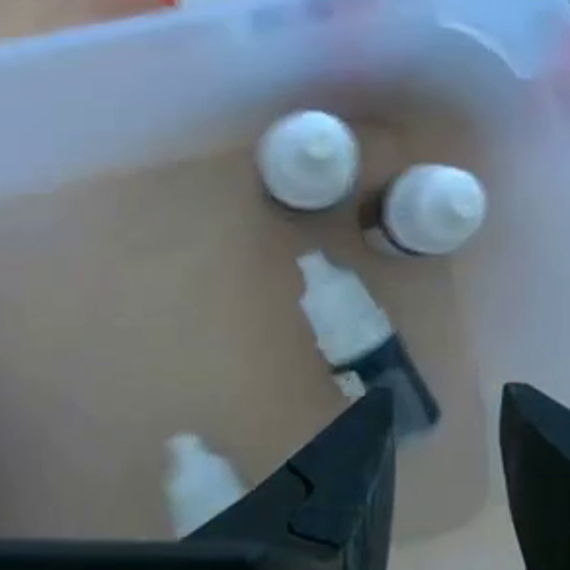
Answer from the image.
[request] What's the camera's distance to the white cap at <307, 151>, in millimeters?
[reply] ~115 mm.
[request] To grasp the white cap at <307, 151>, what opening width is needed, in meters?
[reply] ~0.019 m.
